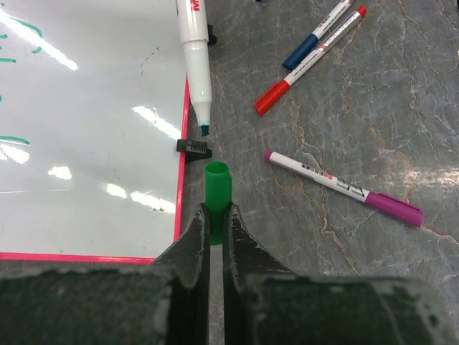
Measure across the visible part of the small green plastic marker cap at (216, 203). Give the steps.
Physical span ≈ 1.1 cm
Edges: (205, 203), (229, 203)
Apparent span = 229 - 205 = 24 px
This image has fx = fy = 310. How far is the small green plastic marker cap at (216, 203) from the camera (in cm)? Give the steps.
Depth = focal length × physical span / apparent span = 310 × 1.1 / 24 = 14.2 cm
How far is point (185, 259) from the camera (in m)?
0.086
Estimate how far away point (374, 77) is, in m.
0.281
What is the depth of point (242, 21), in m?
0.374
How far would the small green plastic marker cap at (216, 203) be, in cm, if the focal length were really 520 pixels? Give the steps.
Depth = focal length × physical span / apparent span = 520 × 1.1 / 24 = 23.8 cm
